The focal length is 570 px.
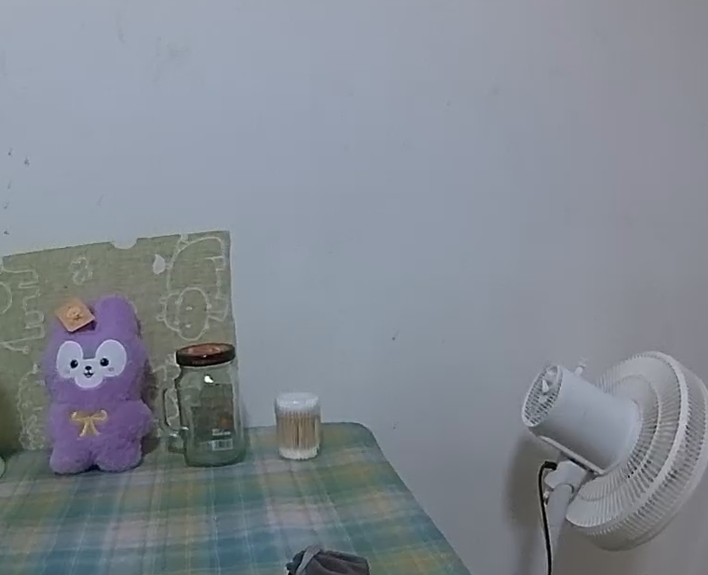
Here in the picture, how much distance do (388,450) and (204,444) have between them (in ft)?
1.00

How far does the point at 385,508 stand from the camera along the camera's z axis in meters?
0.55

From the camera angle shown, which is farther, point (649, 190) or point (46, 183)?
point (649, 190)

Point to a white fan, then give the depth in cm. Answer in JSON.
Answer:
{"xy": [625, 449], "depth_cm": 70.4}

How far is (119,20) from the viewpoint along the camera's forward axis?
68.9 cm

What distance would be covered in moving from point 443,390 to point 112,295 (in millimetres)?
498

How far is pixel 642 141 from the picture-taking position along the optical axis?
913mm

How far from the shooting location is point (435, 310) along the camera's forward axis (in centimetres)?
84.0

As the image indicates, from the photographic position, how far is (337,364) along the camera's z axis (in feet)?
2.65

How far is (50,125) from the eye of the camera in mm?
680

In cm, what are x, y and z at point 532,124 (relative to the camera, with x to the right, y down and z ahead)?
(28.4, -26.5, 85.5)

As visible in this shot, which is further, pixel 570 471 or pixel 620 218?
pixel 620 218

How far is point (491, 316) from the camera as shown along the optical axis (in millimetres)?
864

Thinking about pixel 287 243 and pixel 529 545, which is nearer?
pixel 287 243

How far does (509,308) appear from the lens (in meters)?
0.87

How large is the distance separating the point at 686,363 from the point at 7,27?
1.26m

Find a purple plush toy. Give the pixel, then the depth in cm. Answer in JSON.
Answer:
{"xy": [99, 388], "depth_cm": 63.3}

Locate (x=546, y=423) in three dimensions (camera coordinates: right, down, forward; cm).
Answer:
(25.6, 16.4, 71.0)

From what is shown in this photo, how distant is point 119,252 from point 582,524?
2.405ft

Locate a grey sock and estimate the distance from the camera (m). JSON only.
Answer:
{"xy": [329, 568], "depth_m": 0.386}
